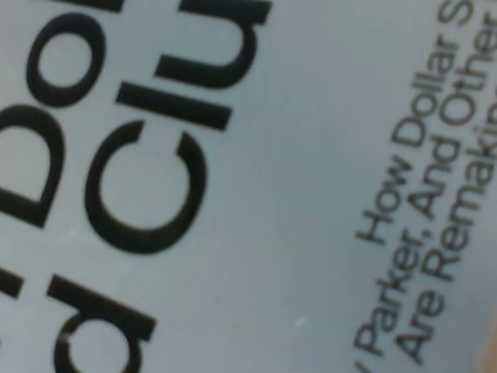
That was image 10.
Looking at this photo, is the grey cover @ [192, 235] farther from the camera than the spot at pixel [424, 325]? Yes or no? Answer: Yes
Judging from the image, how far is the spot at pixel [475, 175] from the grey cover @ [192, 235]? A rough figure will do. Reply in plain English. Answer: Close to 5 centimetres.
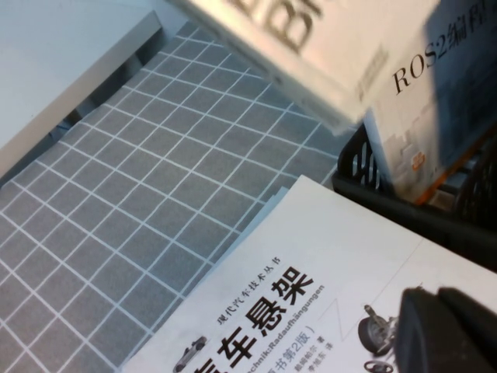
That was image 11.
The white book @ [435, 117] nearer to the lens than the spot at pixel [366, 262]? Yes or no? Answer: No
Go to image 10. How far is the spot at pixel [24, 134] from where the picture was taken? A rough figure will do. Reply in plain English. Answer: 20 centimetres.
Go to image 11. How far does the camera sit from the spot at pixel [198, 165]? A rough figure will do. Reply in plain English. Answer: Estimated at 53 centimetres.
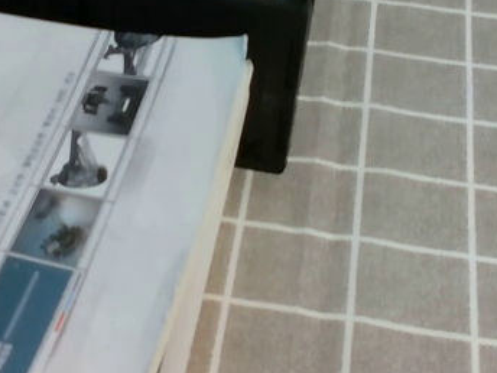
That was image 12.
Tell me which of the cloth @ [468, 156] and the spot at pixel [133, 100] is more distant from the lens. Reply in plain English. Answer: the cloth @ [468, 156]
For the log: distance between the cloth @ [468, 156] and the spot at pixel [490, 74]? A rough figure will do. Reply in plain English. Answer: roughly 6 centimetres
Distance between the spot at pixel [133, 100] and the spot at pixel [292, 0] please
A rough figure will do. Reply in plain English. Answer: It's about 7 centimetres.
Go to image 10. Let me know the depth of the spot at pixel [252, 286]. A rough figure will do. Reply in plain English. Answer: The spot at pixel [252, 286] sits about 17 centimetres away.
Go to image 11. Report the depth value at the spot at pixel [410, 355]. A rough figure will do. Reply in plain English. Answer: That's 11 centimetres.
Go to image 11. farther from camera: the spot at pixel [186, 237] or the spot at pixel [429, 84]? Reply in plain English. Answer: Farther: the spot at pixel [186, 237]
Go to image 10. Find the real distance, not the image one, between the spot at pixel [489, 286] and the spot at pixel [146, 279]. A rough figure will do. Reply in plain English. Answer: Approximately 6 centimetres.
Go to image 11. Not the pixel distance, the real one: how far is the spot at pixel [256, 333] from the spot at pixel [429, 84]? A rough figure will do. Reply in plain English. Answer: The distance is about 22 centimetres.
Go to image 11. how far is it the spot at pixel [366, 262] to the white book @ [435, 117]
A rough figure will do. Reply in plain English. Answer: Close to 14 centimetres.
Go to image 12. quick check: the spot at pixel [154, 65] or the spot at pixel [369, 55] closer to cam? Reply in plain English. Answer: The spot at pixel [154, 65] is the nearer one.
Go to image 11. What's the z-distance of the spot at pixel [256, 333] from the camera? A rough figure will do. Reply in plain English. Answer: About 31 centimetres.
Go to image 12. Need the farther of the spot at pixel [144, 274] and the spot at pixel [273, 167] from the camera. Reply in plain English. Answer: The spot at pixel [273, 167] is further.
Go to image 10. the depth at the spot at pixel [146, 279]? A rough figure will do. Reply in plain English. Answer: Close to 18 centimetres.
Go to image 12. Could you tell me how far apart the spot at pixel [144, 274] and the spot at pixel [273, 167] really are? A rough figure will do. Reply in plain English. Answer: Approximately 14 centimetres.
